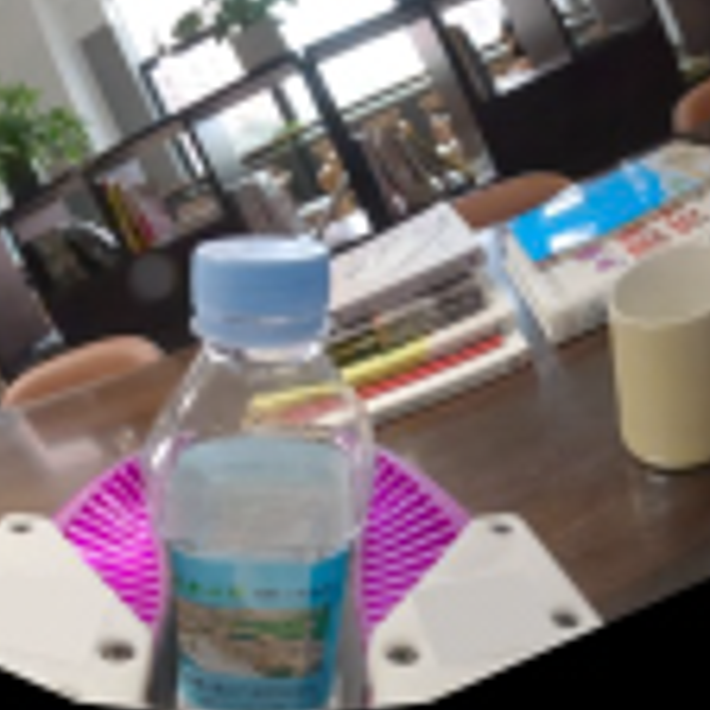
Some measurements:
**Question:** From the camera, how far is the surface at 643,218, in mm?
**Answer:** Around 446 mm.

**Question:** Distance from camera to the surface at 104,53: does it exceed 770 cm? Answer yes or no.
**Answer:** No.

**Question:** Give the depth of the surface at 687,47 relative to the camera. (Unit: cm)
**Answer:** Around 161.0 cm.

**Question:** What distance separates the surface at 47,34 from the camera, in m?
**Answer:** Around 4.420 m.

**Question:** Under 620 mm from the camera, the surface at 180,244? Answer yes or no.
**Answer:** No.

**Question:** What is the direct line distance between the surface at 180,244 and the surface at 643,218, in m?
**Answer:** Around 1.367 m.

